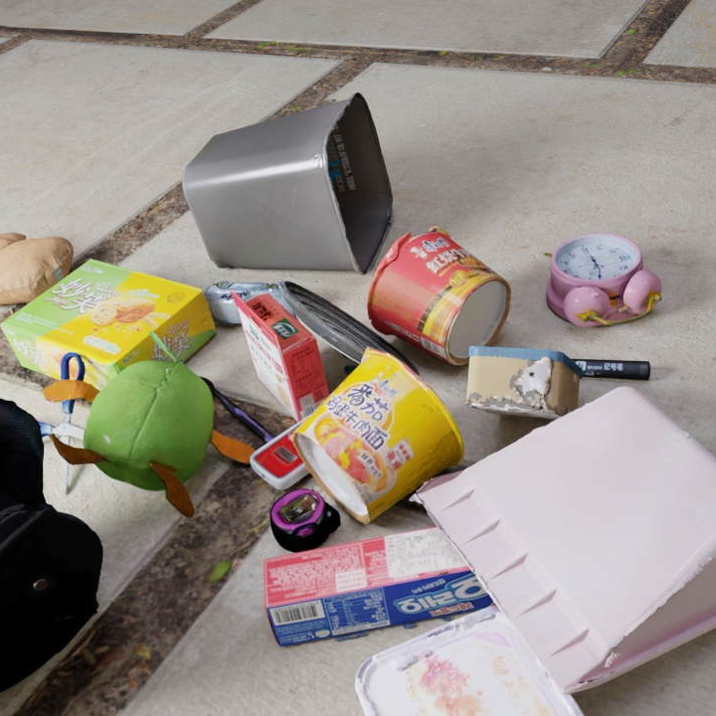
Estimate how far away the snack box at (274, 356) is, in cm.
98.2
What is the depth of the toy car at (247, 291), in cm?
112.7
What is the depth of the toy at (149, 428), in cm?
93.0
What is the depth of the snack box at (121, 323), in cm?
112.0
